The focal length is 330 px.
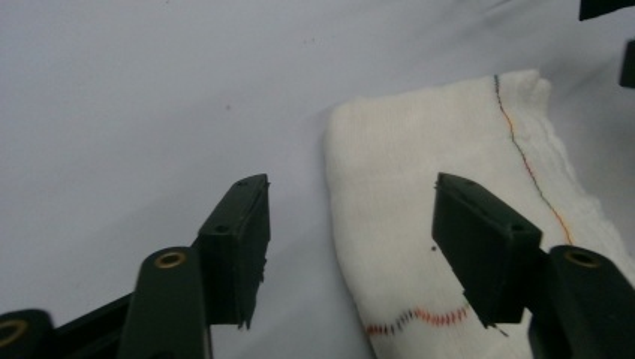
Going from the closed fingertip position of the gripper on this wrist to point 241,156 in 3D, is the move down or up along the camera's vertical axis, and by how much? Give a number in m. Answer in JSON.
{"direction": "up", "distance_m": 0.020}

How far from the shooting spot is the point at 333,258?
5.92 inches

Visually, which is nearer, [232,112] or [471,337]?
[471,337]

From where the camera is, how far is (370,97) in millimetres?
199

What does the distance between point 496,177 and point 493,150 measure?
1.8cm

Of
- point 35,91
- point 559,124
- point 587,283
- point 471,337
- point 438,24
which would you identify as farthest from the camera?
point 438,24

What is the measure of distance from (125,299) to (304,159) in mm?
118

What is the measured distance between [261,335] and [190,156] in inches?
3.68

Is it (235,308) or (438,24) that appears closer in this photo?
(235,308)

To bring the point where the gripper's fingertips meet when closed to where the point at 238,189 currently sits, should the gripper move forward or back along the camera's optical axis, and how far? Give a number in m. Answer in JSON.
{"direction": "back", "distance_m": 0.023}

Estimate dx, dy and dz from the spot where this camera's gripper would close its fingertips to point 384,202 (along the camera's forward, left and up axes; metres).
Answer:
(0.053, -0.024, -0.004)

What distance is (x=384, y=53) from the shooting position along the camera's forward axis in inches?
8.65

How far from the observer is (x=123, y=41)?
0.652ft

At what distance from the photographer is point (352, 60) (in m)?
0.213

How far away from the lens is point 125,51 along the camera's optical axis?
195 millimetres

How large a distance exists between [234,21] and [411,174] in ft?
0.507

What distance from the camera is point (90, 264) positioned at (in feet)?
0.451

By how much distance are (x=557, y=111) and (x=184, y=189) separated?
0.234m

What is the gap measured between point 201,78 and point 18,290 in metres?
0.132

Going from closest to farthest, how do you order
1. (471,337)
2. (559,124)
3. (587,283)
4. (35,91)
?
(587,283)
(471,337)
(35,91)
(559,124)

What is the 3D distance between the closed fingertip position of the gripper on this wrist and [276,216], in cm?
5.3

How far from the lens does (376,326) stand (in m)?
0.137

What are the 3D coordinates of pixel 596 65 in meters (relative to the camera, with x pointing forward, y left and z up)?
(0.239, -0.207, 0.085)

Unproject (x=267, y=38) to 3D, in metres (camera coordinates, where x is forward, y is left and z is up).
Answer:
(0.214, 0.033, 0.094)

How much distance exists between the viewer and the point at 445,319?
142 mm

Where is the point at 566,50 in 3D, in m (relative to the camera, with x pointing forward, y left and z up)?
(0.245, -0.189, 0.099)

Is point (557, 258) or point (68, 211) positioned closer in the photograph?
point (557, 258)
